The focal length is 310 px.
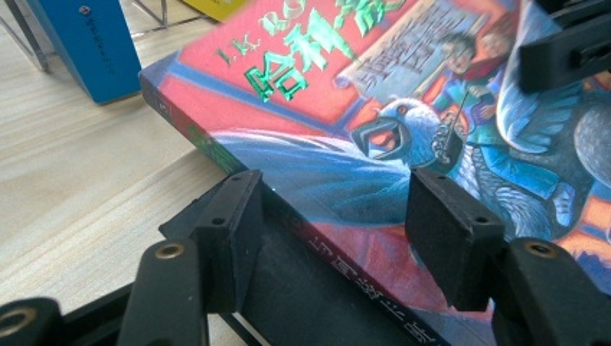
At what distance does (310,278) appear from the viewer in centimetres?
10.7

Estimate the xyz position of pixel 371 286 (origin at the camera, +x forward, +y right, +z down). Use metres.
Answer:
(0.088, 0.018, 0.032)

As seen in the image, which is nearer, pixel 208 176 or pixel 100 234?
pixel 100 234

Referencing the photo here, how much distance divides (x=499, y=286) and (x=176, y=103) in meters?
0.104

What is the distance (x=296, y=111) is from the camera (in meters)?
0.115

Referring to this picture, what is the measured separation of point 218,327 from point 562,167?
162 mm

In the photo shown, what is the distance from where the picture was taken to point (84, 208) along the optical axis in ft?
0.455

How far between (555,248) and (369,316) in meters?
0.058

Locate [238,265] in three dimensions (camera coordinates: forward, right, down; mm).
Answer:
(73, -16, 22)

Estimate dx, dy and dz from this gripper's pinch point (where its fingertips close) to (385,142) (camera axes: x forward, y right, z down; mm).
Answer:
(2, 20, -19)

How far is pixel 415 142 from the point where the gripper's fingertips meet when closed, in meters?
0.039

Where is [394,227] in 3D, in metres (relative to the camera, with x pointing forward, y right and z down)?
(0.095, 0.027, 0.016)

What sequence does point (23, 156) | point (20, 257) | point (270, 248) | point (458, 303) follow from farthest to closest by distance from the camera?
point (23, 156) → point (20, 257) → point (270, 248) → point (458, 303)

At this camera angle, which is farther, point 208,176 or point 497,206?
point 208,176

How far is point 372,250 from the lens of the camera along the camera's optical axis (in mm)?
90

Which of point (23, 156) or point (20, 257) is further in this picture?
point (23, 156)

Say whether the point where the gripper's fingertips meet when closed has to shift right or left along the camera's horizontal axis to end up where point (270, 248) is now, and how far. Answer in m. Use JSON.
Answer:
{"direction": "left", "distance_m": 0.021}

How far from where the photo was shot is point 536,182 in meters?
0.128

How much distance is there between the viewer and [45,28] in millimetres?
142

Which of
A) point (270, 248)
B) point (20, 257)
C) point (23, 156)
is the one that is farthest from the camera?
point (23, 156)

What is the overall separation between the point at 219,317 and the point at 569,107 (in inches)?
7.65

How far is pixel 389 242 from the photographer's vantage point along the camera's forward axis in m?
0.092

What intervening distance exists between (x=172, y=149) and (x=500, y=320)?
0.158 meters

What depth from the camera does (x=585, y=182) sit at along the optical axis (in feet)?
0.440

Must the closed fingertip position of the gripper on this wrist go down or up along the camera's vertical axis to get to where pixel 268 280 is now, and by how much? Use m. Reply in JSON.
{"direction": "down", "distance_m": 0.027}

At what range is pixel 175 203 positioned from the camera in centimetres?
15.0

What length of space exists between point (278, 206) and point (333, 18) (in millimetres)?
97
